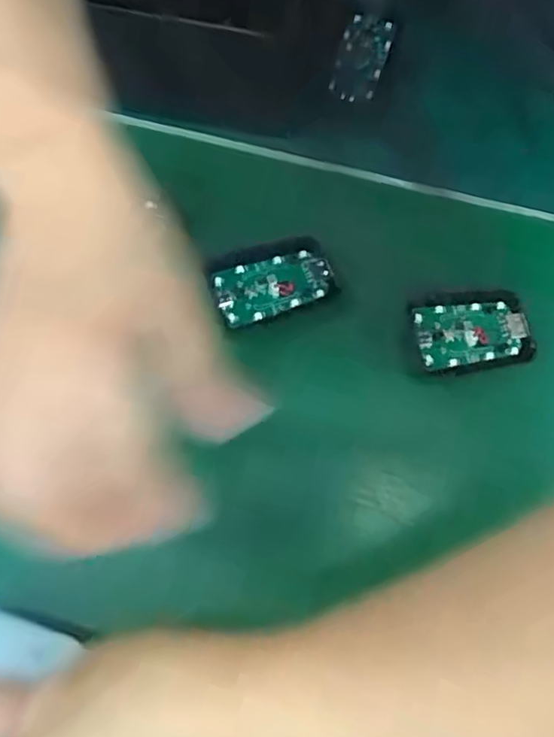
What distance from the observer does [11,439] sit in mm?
214

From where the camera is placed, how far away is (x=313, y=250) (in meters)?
0.323

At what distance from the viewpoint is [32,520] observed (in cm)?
21.5

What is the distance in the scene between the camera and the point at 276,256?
0.318 m

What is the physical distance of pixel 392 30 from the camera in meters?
0.324

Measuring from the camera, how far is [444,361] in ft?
0.966

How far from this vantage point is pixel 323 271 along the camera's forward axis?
319mm
